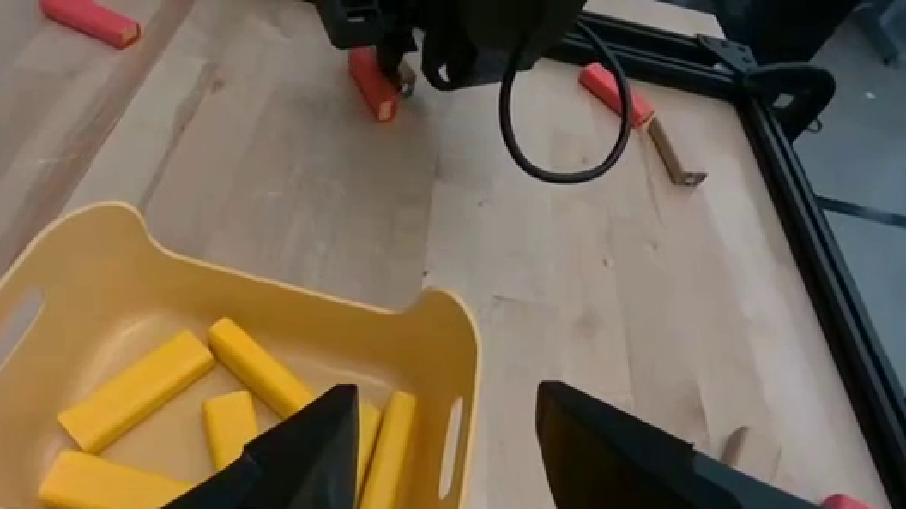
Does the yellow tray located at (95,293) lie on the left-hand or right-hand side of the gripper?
left
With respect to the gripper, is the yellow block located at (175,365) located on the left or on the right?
left
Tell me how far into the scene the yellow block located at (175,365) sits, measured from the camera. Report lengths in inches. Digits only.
11.1
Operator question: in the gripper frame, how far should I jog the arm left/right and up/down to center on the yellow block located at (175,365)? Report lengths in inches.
4.9 left, 2.7 down
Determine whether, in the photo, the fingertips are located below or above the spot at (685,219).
below
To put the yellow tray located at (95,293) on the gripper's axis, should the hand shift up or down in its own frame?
down
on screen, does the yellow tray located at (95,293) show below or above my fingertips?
above
